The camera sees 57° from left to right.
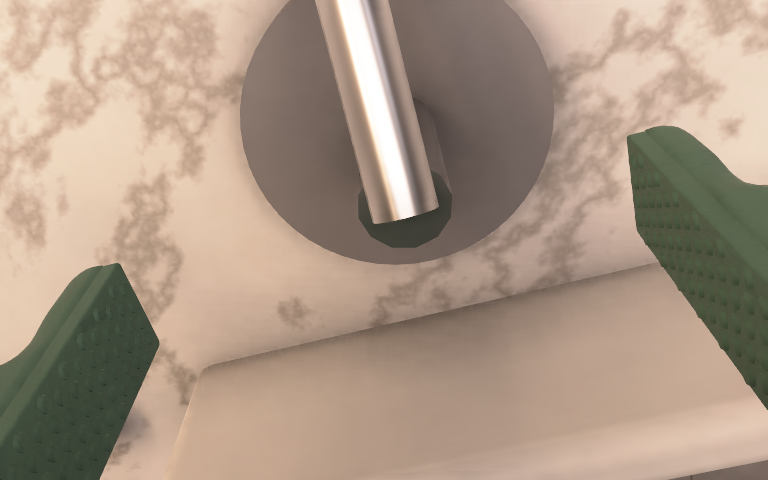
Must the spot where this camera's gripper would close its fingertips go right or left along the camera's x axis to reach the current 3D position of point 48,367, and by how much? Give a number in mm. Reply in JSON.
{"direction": "left", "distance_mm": 54}

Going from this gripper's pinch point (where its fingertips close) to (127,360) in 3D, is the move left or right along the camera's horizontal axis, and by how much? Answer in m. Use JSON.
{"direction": "left", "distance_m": 0.049}

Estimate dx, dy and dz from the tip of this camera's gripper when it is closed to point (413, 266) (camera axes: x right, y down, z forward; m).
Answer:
(0.014, 0.010, 0.151)

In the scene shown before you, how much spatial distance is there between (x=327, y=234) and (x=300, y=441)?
7.7 cm

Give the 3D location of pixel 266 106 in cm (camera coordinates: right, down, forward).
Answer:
(-4.1, -4.6, 24.4)

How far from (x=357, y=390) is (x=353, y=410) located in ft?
0.037

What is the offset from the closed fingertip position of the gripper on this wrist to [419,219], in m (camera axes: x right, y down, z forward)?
(0.011, -0.007, 0.046)

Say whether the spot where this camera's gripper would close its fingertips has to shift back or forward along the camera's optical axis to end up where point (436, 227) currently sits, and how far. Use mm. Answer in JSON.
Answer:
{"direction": "forward", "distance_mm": 47}

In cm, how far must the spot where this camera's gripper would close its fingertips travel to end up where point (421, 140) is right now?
4.6

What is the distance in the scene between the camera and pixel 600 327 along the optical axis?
0.888 feet

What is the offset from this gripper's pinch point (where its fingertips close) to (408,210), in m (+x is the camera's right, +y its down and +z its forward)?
(0.008, -0.009, 0.031)

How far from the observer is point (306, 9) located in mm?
229

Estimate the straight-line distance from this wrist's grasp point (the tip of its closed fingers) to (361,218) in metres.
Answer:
0.047

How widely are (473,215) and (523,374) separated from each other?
0.201ft

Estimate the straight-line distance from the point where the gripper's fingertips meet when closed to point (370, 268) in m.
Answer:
0.151

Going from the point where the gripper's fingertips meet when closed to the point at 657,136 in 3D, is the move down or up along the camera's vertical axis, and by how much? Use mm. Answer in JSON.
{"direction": "up", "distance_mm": 21}

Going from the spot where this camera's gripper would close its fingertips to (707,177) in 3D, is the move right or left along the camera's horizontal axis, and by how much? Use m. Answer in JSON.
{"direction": "right", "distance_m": 0.053}

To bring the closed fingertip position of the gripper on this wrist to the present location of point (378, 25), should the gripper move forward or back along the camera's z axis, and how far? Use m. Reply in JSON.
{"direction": "forward", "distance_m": 0.027}

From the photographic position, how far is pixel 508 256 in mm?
296

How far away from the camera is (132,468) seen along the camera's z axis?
1.142 feet
